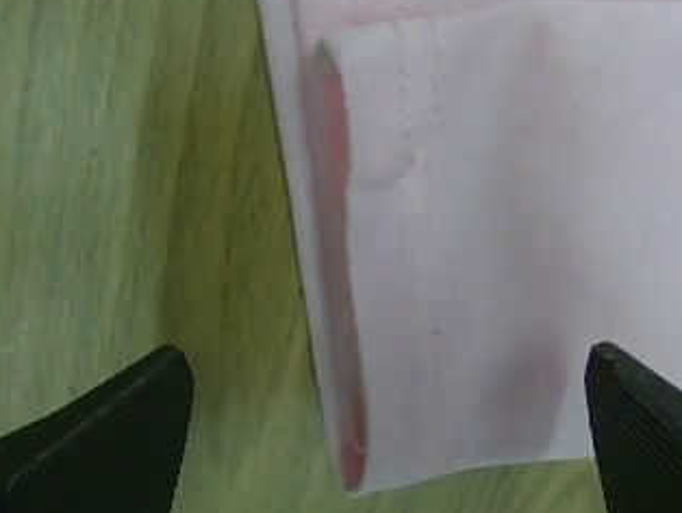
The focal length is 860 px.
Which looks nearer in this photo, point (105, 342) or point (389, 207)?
point (389, 207)

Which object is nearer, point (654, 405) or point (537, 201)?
point (654, 405)

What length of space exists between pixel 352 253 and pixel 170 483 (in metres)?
0.05

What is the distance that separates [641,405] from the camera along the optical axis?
4.43 inches

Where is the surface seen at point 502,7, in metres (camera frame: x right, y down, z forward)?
(0.029, -0.044, 0.148)

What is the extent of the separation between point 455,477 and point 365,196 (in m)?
0.07

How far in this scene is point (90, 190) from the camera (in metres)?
0.16

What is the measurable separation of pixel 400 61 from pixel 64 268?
2.87 inches

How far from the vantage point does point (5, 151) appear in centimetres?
15.4

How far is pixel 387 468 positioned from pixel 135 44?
0.09 m

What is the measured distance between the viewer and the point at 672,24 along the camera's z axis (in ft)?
0.50

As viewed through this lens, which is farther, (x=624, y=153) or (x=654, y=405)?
(x=624, y=153)

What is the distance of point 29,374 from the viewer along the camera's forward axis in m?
0.17

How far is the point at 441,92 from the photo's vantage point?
0.14m

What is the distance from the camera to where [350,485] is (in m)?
0.16

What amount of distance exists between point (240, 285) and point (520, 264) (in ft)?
0.17

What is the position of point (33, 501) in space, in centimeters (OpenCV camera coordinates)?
(-3.3, 2.6, 9.5)

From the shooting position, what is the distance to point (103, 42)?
15.0 centimetres

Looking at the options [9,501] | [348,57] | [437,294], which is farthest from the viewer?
[437,294]

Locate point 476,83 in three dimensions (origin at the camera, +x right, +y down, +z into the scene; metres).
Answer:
(0.024, -0.030, 0.145)

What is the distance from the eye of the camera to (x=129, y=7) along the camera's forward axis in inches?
5.85

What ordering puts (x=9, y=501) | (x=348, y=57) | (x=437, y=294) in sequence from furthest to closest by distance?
(x=437, y=294)
(x=348, y=57)
(x=9, y=501)

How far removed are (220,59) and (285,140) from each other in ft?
0.06
